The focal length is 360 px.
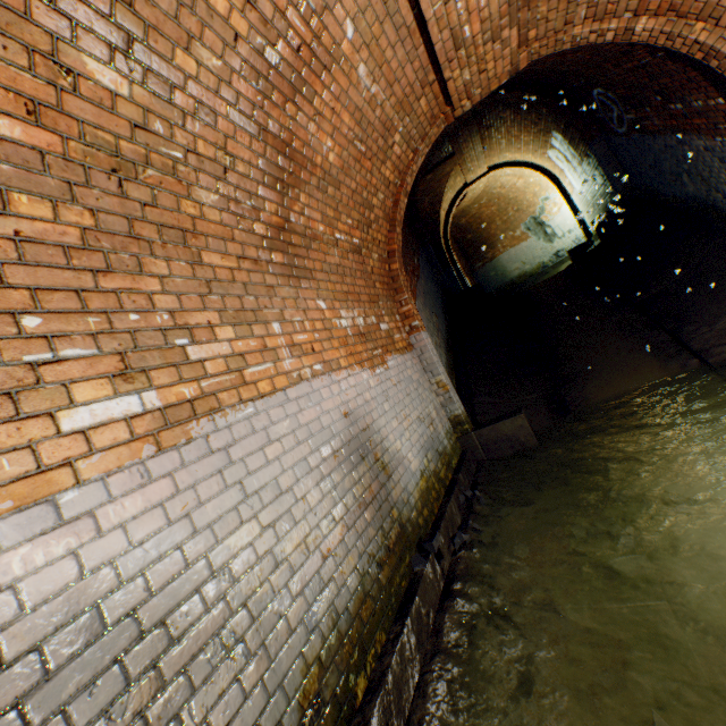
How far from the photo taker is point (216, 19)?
6.64 ft

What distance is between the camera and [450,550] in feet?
10.5

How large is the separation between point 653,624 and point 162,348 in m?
3.15

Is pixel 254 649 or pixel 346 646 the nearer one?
pixel 254 649

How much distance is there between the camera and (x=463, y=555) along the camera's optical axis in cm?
311

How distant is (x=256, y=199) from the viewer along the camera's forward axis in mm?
2617

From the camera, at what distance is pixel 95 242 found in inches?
62.4

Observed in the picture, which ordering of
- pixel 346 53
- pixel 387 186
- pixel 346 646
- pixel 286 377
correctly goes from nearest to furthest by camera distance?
pixel 346 646
pixel 286 377
pixel 346 53
pixel 387 186

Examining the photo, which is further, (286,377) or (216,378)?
(286,377)

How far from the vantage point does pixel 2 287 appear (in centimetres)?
126

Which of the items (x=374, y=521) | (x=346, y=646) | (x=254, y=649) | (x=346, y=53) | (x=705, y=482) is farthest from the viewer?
(x=705, y=482)

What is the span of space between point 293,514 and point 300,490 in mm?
150

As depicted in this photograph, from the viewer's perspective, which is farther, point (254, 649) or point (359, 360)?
point (359, 360)

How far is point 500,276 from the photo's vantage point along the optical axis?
18.0m

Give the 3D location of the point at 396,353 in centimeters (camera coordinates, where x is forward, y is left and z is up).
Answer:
(452, -42, 12)

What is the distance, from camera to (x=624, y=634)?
7.07 ft

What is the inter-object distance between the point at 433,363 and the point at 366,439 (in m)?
2.41

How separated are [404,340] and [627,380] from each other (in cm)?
326

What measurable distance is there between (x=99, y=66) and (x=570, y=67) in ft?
25.4

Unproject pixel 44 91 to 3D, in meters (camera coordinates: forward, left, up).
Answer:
(1.44, 1.26, 1.08)

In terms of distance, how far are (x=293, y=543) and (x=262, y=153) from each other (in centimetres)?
259

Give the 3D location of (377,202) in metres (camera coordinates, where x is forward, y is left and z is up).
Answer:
(4.58, -0.18, 2.03)

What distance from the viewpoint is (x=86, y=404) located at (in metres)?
1.36
